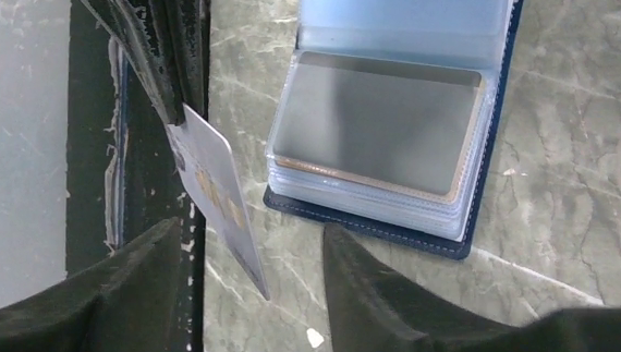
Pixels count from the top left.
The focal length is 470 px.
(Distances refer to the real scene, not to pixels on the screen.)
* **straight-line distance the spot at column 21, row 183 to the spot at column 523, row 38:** 355 mm
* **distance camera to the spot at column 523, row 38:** 210 mm
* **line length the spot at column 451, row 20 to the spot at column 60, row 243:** 297 mm
